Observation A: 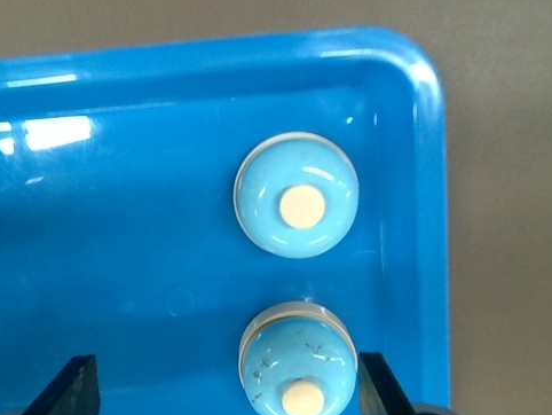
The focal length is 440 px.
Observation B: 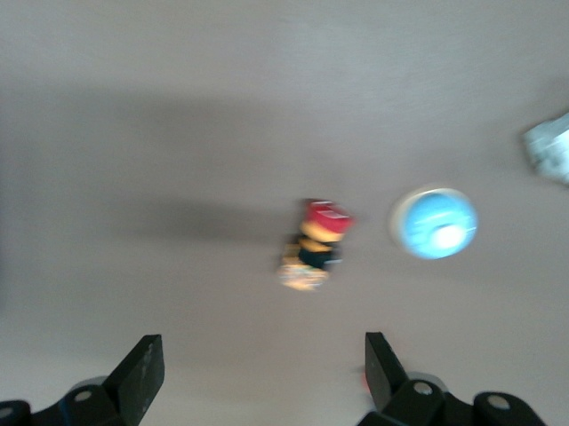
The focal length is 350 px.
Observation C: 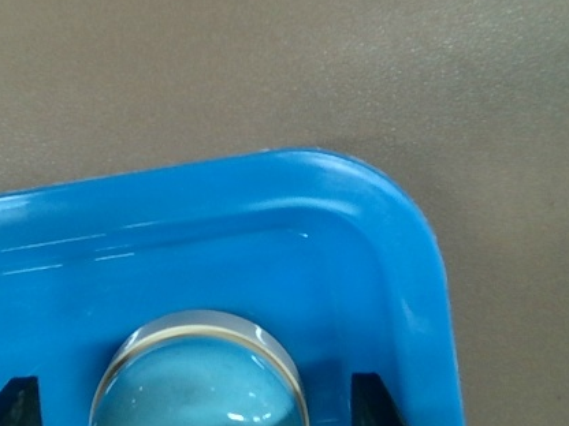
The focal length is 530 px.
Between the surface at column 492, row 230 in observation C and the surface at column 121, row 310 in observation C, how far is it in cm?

roughly 11 cm

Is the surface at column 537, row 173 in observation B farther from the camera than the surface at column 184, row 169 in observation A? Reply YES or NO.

YES

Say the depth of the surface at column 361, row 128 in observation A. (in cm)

roughly 23 cm

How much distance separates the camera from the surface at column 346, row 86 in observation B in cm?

roughly 28 cm

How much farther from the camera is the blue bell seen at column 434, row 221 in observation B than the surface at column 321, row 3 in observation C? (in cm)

13 cm

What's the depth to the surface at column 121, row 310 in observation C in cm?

roughly 16 cm

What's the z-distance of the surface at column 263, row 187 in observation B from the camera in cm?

roughly 30 cm

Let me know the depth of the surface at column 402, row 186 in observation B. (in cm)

roughly 31 cm

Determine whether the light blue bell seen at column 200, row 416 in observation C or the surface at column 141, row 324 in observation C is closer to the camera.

the light blue bell seen at column 200, row 416 in observation C

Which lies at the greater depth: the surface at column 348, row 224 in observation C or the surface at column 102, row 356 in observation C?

the surface at column 102, row 356 in observation C

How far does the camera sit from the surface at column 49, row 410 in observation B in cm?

roughly 11 cm

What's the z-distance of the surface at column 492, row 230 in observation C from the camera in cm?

roughly 17 cm

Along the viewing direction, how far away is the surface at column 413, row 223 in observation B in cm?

roughly 29 cm

